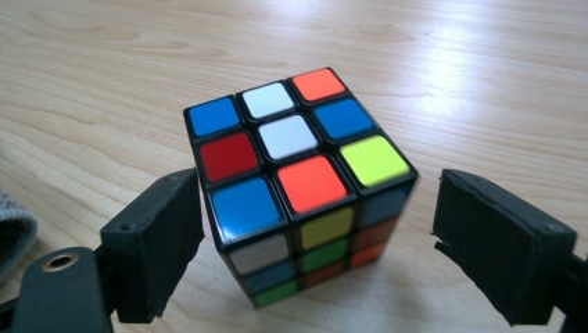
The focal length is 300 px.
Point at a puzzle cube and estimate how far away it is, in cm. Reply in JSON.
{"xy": [298, 181], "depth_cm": 7.2}
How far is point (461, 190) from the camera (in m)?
0.080
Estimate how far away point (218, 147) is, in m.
0.079
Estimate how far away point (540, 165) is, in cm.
14.8
